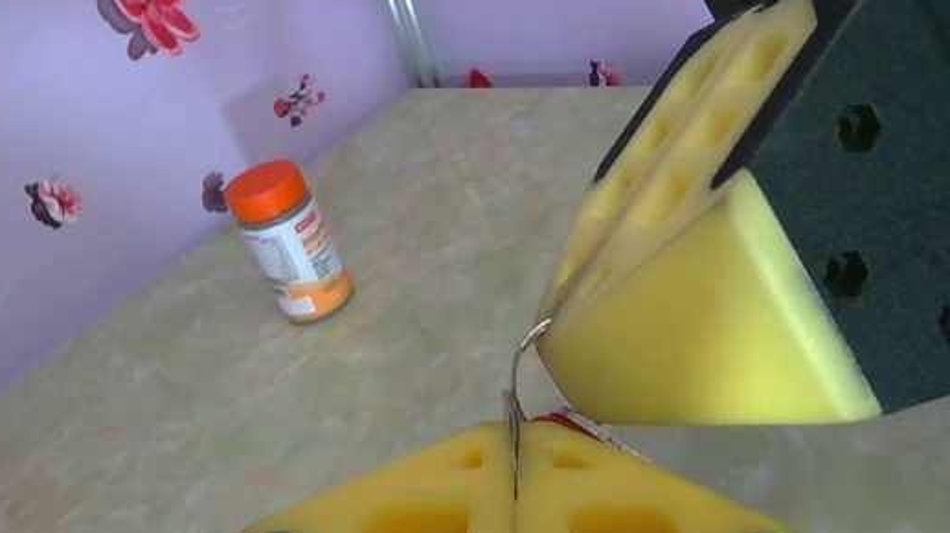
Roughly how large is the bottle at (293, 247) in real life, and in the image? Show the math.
Real size ≈ 11.4 cm
Edges: (254, 168), (327, 314)
Apparent size = √((327 − 254)² + (314 − 168)²) = 163 px
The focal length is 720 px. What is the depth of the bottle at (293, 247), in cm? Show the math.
Distance from the camera = focal length × real size / apparent size = 720 × 11.4 / 163 = 50.4 cm
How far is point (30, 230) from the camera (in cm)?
58.2
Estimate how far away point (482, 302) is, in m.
0.485
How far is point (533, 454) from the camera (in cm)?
8.1
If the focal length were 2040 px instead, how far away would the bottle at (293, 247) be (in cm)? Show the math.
Distance from the camera = focal length × real size / apparent size = 2040 × 11.4 / 163 = 142.7 cm
